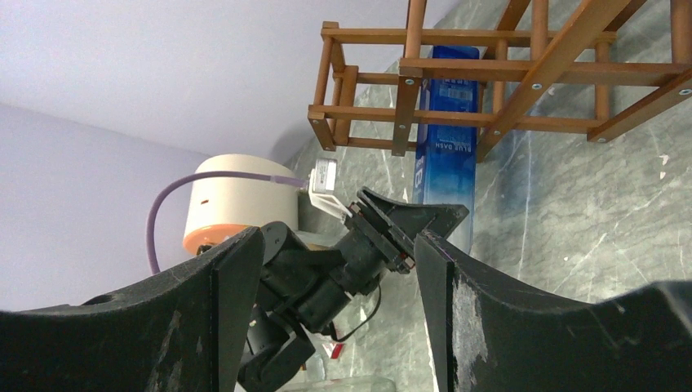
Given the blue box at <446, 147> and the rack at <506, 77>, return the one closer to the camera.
rack

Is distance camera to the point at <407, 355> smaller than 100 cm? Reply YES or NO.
YES.

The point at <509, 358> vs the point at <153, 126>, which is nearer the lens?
point at <509, 358>

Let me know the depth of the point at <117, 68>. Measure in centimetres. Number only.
69.7

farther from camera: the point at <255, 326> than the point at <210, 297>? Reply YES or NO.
YES.

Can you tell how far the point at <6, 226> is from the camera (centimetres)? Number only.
68.2

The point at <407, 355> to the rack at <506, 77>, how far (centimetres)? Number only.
40.9

